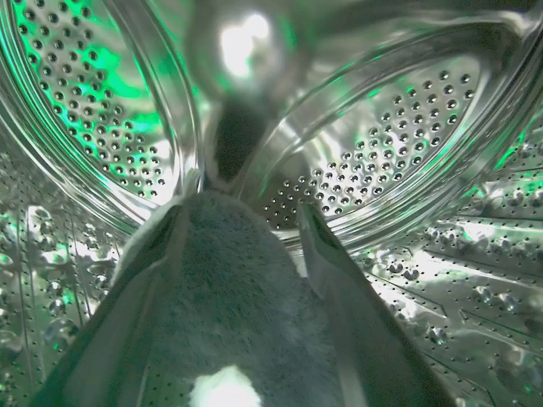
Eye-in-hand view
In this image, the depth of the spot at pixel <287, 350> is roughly 19cm.
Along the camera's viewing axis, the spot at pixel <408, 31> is 25cm out.
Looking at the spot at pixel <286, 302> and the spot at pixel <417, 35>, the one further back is the spot at pixel <417, 35>.
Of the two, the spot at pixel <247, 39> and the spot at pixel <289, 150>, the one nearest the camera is the spot at pixel <247, 39>.
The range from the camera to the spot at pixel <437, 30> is 25cm.
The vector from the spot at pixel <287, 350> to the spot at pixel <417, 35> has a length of 28cm.
